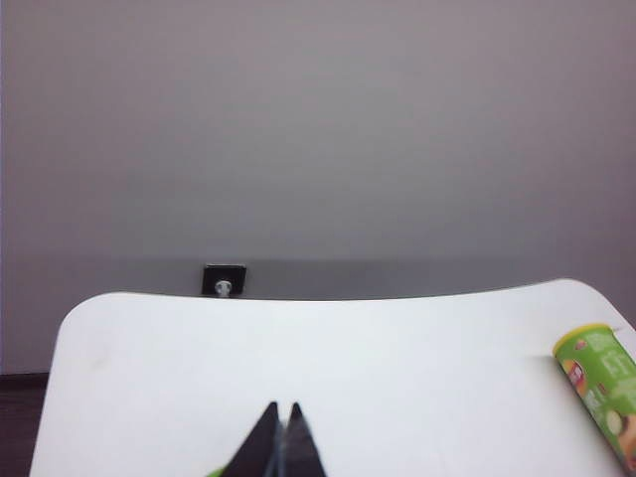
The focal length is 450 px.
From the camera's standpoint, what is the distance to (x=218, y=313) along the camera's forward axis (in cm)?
49.0

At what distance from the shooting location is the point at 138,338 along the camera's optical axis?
445mm

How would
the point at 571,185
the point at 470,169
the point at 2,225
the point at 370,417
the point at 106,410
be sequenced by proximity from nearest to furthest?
the point at 106,410
the point at 370,417
the point at 2,225
the point at 470,169
the point at 571,185

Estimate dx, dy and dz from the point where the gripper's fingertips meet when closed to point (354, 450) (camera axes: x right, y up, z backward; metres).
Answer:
(0.034, -0.151, -0.310)

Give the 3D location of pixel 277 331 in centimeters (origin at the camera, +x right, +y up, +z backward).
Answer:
(-5.3, -10.0, -48.9)

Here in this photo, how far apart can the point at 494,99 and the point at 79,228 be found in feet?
2.496

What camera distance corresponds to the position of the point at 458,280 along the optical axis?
1.113m

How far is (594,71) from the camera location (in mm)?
806

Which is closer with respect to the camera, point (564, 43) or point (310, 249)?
point (564, 43)

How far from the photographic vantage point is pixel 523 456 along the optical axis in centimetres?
43.8

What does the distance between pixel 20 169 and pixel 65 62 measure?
0.643 feet

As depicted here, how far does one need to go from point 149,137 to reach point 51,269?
0.342m

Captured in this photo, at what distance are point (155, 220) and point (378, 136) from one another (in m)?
0.425

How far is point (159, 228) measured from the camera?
0.824 m

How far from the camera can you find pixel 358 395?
451 millimetres

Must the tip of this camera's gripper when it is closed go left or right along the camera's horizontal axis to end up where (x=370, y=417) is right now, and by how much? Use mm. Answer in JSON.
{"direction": "right", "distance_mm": 51}

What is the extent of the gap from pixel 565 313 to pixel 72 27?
758 mm

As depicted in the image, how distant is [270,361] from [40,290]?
636 millimetres

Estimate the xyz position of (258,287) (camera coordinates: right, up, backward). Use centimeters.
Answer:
(-14.7, -10.5, -98.0)

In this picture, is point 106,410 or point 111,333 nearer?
point 106,410

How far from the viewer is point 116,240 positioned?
826mm

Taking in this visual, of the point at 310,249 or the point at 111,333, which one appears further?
the point at 310,249

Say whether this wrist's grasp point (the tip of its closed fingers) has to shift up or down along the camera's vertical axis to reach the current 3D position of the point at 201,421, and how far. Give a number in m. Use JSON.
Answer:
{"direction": "down", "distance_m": 0.121}

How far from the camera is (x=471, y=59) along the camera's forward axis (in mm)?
739

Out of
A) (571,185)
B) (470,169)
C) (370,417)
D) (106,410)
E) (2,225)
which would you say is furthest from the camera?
(571,185)

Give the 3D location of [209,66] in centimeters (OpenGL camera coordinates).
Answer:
(-16.9, 25.0, -65.2)

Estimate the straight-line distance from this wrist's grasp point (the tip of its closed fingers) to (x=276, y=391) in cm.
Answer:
35.8
